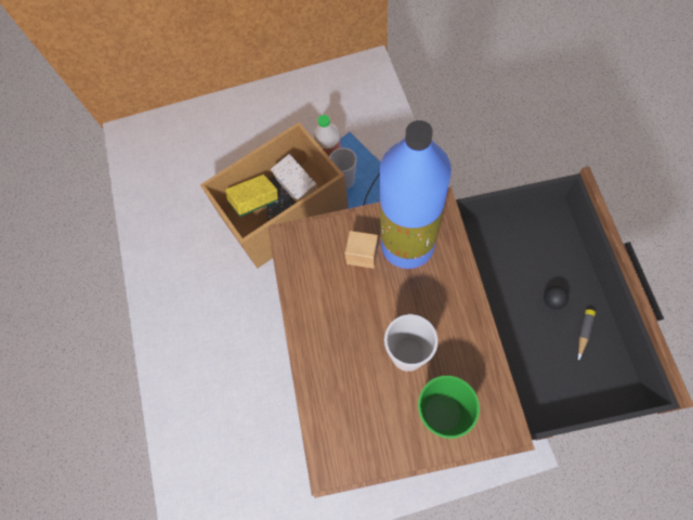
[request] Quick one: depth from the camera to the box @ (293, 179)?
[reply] Around 1.35 m
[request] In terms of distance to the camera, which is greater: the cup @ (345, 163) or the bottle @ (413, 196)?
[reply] The cup
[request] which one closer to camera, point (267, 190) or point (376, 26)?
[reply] Point (267, 190)
